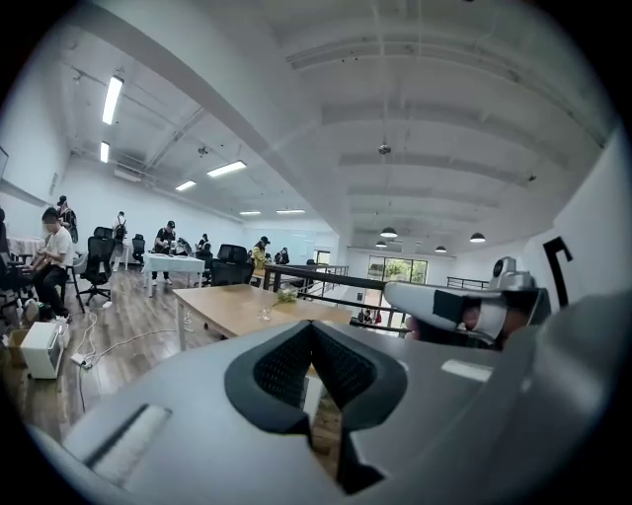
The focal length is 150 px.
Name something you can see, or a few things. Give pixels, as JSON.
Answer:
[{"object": "small clear cup", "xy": [266, 313]}]

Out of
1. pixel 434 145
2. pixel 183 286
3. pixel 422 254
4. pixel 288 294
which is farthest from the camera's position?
pixel 422 254

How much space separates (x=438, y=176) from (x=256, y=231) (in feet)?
23.058

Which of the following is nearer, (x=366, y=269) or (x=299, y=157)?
(x=299, y=157)

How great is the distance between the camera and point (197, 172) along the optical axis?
405.2cm

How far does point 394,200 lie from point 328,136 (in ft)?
11.412

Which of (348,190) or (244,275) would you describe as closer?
(244,275)

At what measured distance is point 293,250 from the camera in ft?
20.462

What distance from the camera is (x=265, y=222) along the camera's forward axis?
6.565 meters

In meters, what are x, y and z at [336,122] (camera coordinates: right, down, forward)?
(0.419, -2.323, 2.205)

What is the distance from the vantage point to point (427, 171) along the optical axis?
3094 millimetres

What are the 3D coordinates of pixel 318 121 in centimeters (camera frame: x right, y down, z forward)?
(9.6, -235.3, 222.4)

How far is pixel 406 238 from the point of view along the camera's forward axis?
6.095m

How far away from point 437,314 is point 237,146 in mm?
4461

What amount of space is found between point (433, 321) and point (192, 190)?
710.0cm

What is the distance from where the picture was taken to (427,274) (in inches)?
223.56

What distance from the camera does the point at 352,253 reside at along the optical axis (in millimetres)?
6550

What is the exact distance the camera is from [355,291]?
26.302 ft
